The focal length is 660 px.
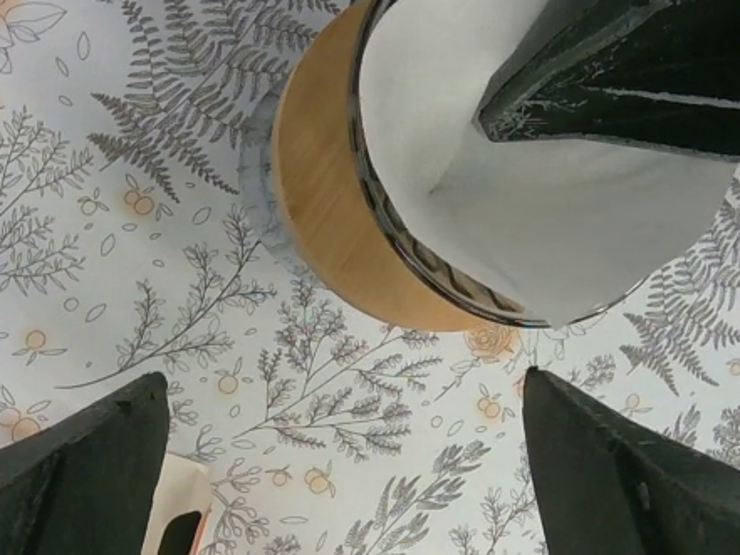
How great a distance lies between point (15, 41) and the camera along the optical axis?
0.955 feet

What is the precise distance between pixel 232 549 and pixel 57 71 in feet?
0.790

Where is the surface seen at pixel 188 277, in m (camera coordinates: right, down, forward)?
(-0.087, 0.000, 0.312)

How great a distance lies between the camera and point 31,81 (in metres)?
0.293

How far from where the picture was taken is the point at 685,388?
0.387 m

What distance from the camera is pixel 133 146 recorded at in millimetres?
305

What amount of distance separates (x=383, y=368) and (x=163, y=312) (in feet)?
0.370

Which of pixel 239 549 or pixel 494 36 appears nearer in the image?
pixel 494 36

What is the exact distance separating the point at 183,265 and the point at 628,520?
0.837 feet

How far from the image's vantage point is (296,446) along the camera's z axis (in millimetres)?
326

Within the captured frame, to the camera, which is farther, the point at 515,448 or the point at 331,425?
the point at 515,448

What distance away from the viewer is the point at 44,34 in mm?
294

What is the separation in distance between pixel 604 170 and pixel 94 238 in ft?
0.730

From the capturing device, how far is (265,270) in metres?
0.322

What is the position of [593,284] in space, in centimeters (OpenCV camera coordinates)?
(5.9, 0.2, 17.6)

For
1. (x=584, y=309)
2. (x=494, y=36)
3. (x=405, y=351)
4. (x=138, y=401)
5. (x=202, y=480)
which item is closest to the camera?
(x=138, y=401)

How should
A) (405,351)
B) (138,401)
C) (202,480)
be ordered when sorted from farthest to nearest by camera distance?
(405,351) → (202,480) → (138,401)

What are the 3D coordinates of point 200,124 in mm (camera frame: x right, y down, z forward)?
(-81, -72, 313)

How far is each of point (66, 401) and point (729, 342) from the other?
1.210 feet

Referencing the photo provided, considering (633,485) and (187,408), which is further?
(187,408)

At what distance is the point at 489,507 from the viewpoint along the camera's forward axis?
13.96 inches

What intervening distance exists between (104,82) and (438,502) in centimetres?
26.6

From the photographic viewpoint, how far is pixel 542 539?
363 mm
